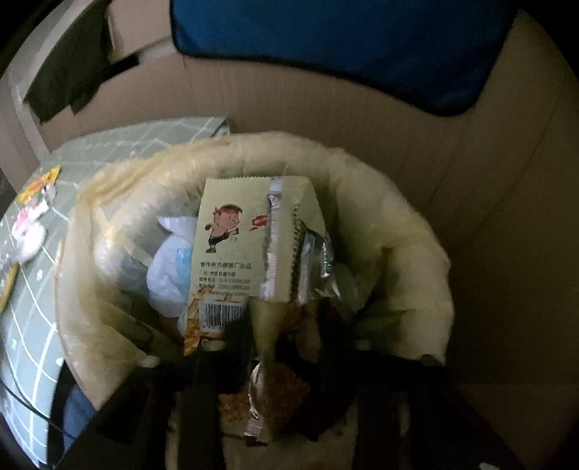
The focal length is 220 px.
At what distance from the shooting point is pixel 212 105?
0.860 ft

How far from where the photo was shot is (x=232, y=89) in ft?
0.776

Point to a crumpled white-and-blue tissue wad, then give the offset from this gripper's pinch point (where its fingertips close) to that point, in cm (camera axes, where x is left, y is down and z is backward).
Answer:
[170, 268], offset (7.5, -2.2, 0.3)

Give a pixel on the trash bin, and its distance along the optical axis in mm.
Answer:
(409, 231), 128 mm

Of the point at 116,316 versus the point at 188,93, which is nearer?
the point at 116,316

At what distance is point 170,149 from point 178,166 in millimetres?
31

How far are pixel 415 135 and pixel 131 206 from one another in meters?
0.302

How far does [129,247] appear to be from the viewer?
0.118 metres

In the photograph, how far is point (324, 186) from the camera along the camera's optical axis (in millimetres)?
171

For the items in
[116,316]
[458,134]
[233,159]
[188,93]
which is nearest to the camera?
[116,316]

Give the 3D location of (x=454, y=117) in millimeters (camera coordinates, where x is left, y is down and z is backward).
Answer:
(-196, -151, -175)

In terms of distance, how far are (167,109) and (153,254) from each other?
291 mm

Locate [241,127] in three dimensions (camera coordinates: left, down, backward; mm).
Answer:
(68, -170, -285)

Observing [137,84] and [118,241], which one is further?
[137,84]

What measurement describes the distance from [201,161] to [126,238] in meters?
0.082

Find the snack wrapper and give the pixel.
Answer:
[250,246]

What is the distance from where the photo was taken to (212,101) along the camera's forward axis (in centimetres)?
25.6

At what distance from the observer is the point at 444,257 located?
0.116 m

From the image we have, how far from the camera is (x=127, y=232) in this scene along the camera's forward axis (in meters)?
0.121

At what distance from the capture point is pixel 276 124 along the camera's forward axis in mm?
270
